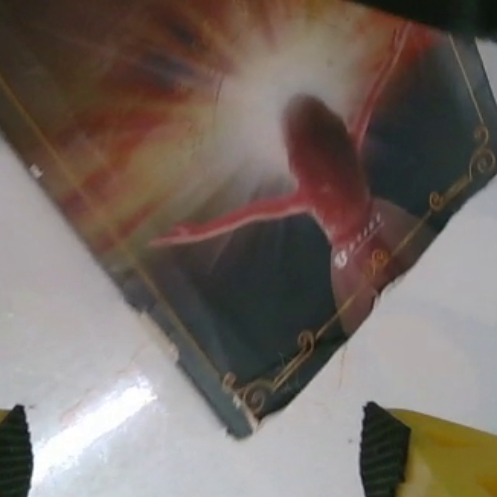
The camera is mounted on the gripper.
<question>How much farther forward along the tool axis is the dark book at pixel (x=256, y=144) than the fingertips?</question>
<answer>Roughly 104 millimetres ahead of the tips.</answer>
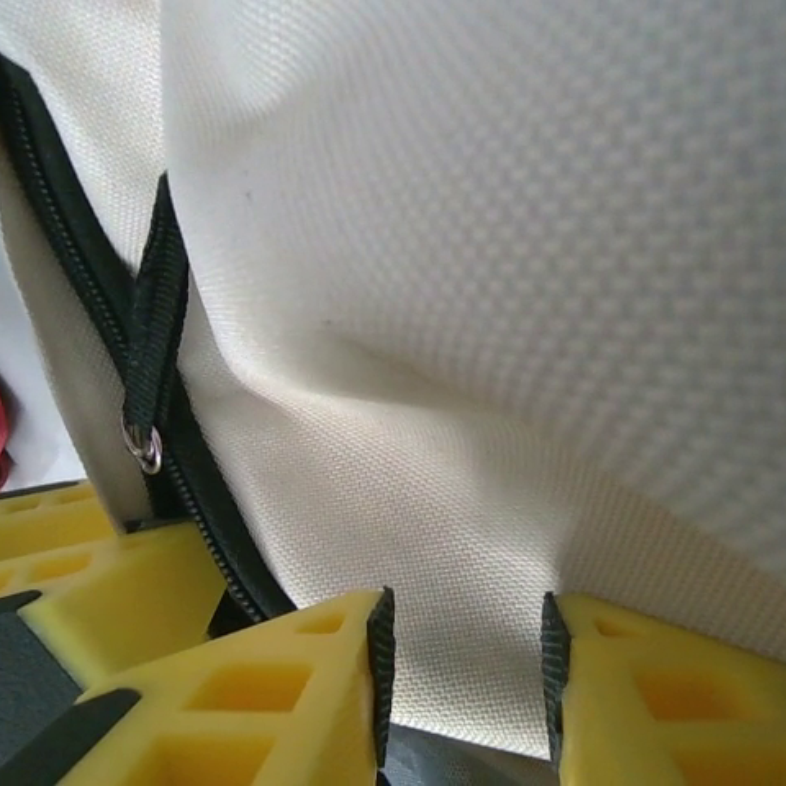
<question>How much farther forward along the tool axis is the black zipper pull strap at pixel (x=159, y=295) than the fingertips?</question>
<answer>Roughly 43 millimetres ahead of the tips.</answer>
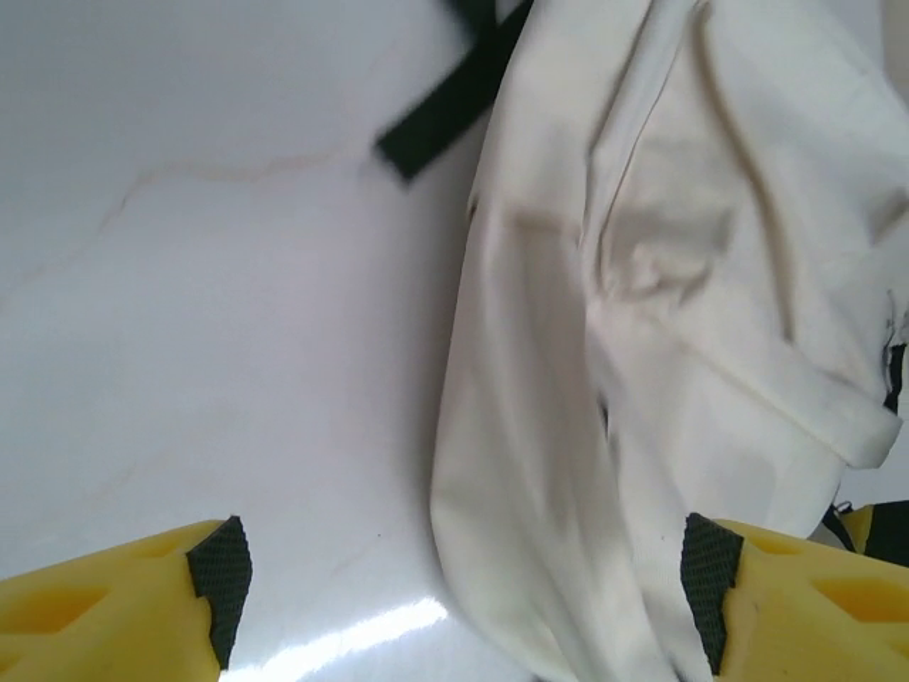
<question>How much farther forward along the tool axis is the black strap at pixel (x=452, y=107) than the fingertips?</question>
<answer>Roughly 219 millimetres ahead of the tips.</answer>
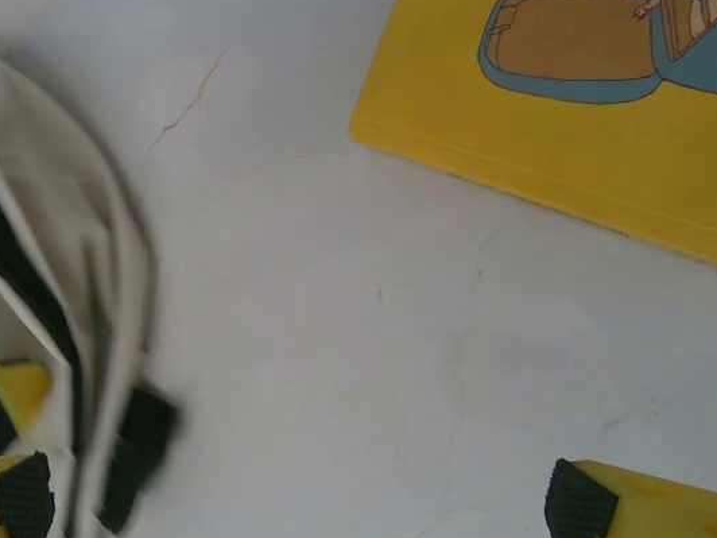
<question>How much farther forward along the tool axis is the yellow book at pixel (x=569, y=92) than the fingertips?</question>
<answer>Roughly 98 millimetres ahead of the tips.</answer>
